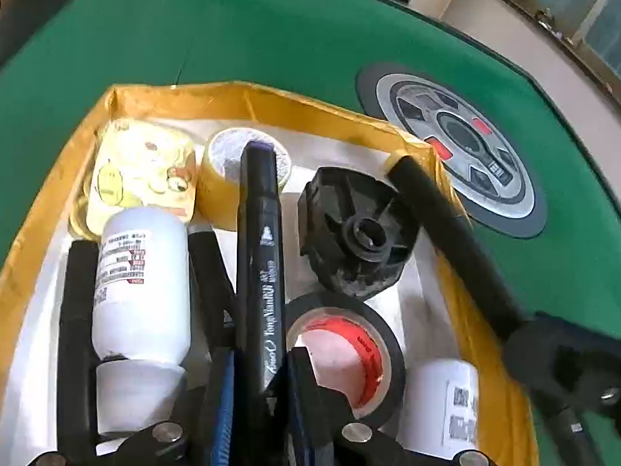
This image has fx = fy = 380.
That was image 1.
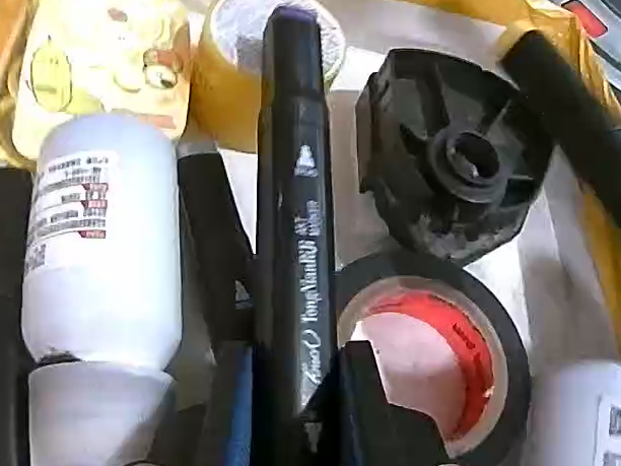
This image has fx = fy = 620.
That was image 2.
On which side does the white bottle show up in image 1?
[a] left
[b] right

a

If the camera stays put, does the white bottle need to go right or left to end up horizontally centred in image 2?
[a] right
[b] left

a

